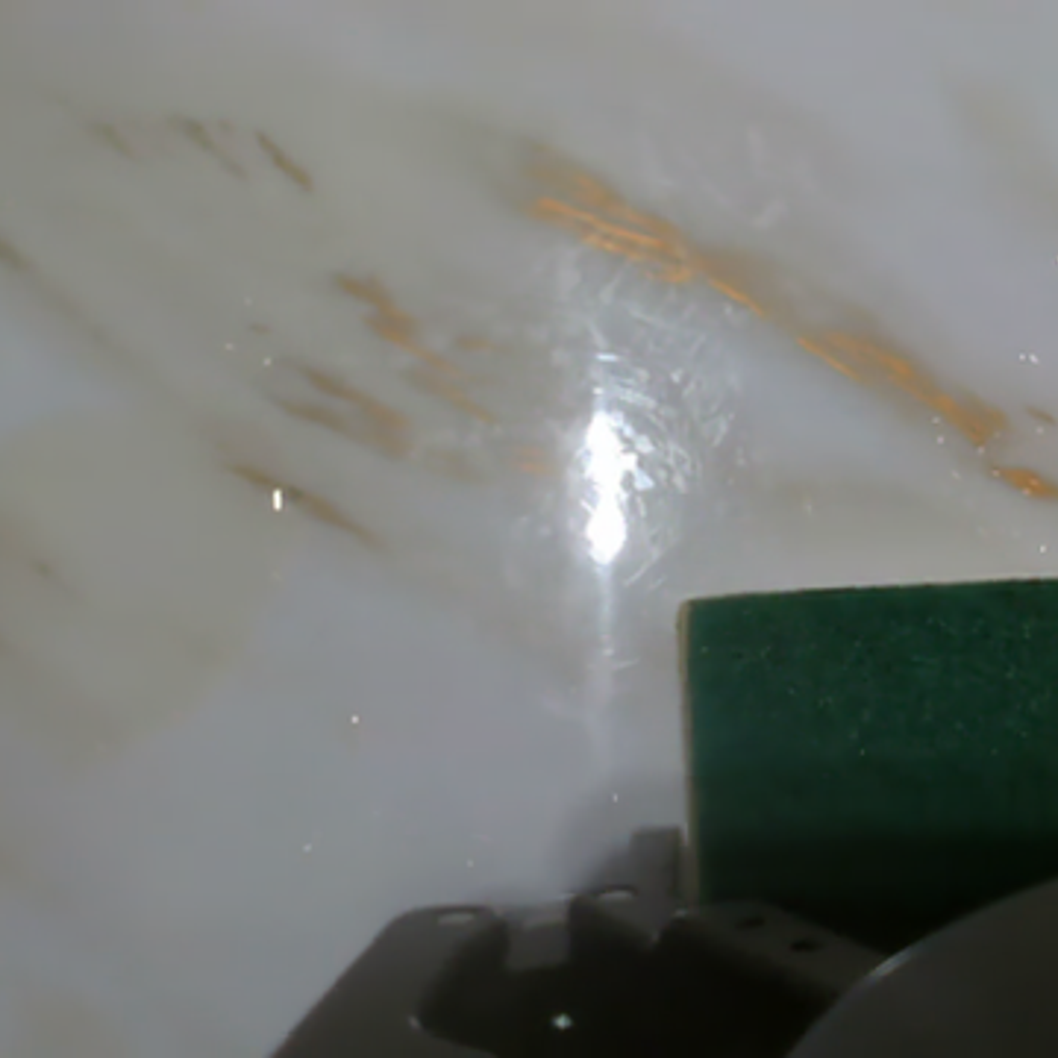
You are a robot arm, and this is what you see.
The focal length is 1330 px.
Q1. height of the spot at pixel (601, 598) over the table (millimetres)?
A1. Approx. 0 mm

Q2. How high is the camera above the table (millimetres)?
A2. Approx. 243 mm

